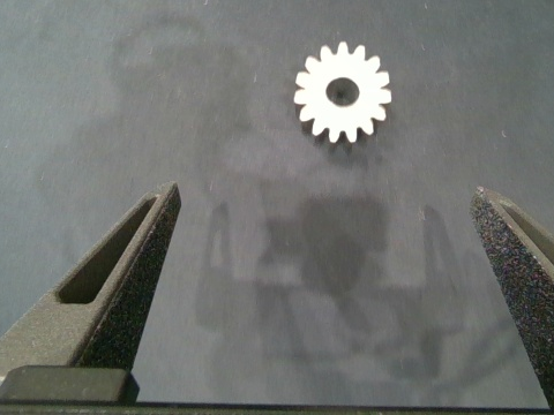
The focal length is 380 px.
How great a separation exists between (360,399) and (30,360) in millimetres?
164

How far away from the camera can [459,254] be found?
18.3 cm

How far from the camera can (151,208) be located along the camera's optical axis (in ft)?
0.357

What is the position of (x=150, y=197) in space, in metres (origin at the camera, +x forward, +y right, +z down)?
(0.114, -0.038, -0.003)

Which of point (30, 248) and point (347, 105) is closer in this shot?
point (347, 105)

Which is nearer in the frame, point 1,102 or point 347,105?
point 347,105

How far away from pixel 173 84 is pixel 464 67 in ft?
0.479

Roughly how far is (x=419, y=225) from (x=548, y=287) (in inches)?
4.11

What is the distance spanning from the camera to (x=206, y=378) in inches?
7.54

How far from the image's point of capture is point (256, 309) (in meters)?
0.190

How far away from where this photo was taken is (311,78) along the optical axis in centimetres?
16.4

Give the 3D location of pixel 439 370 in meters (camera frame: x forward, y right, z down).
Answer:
(0.184, 0.082, 0.082)

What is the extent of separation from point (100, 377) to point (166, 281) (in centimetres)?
13.4

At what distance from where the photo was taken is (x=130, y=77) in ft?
0.628

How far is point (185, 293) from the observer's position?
192mm

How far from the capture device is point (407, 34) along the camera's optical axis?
0.183m

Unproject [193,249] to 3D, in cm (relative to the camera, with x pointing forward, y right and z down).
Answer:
(19.1, -4.2, 2.1)

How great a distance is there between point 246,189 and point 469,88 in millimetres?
123

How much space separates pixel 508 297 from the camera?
9.8 centimetres

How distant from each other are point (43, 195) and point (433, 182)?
19.8cm
